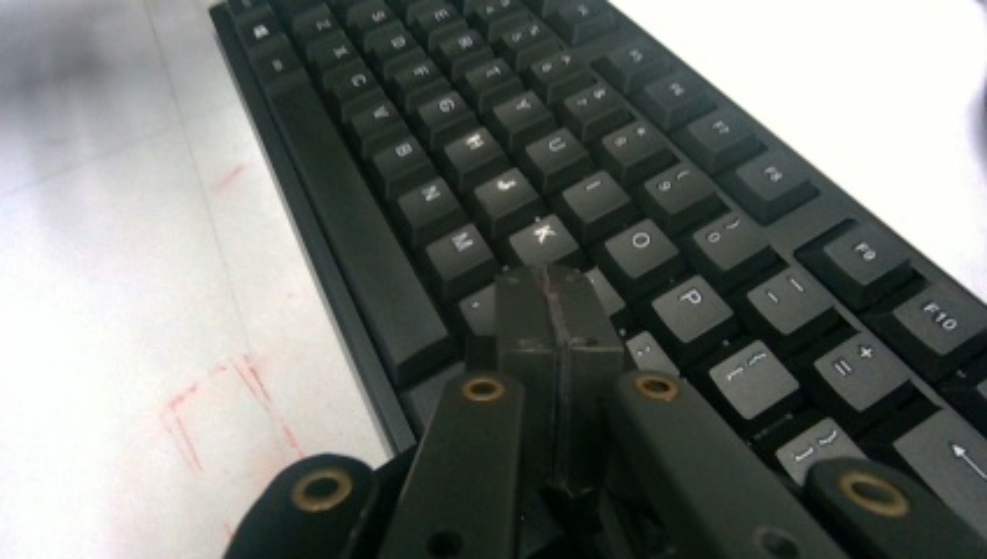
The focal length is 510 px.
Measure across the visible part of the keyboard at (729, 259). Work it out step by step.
Physical size ≈ 17.6 cm
Opposite edges: (282, 194), (971, 295)
Size in the image = √((971 - 282)² + (295 - 194)²) = 696 px
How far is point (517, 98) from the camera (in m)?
0.151
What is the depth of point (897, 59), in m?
0.175
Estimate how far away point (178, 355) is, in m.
0.143
